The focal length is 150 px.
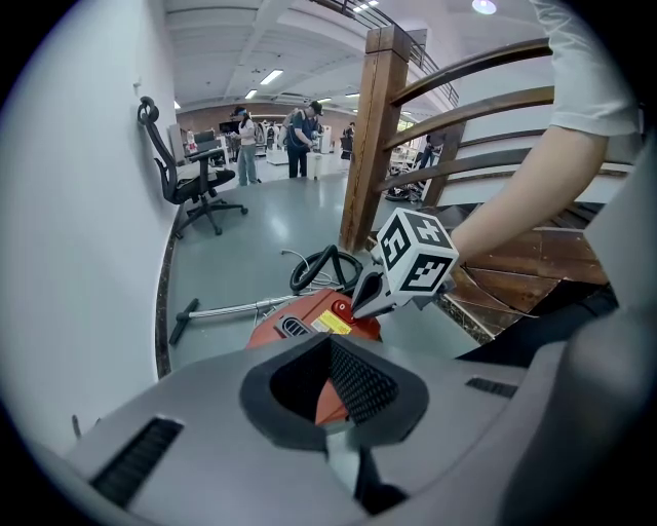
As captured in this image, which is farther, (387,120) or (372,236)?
(372,236)

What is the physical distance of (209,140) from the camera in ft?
9.594

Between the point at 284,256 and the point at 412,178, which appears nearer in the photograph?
the point at 412,178

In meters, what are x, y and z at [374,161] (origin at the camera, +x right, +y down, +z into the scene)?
(0.229, -0.487, 0.673)

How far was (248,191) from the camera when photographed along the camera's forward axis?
1.902m

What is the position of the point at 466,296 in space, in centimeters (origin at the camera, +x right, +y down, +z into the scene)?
(73.4, 19.0, 64.9)

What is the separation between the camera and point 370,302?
23.9 cm

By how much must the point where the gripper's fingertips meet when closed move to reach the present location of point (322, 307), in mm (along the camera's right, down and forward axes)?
(-17, 39, 184)

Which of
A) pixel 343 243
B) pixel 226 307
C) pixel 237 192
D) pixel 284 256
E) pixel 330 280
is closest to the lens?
pixel 226 307

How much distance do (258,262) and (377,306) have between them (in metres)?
0.897

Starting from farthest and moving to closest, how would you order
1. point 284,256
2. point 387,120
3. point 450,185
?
1. point 450,185
2. point 284,256
3. point 387,120

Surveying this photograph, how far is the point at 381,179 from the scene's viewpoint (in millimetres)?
767

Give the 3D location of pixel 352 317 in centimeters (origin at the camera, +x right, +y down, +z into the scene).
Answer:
(4.8, 11.1, 28.6)

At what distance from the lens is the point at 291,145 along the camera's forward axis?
212.8cm

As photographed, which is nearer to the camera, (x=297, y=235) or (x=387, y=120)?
(x=387, y=120)

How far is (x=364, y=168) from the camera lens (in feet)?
2.376

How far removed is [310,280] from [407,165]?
492.2cm

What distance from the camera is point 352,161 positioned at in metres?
0.755

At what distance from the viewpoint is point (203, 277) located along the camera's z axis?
2.650 feet

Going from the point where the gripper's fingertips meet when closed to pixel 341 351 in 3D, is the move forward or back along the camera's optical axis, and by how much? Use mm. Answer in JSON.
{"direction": "back", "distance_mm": 21}

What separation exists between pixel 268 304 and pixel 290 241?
56.7 centimetres

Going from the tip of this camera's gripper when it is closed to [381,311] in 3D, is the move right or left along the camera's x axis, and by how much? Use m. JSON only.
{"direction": "right", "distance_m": 0.076}

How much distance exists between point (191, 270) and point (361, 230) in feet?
3.820

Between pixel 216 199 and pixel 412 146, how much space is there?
4987 millimetres

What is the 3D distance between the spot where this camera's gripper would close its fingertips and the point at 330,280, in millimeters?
800

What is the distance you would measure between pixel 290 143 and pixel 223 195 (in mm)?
1328

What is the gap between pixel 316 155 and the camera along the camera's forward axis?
2.123 metres
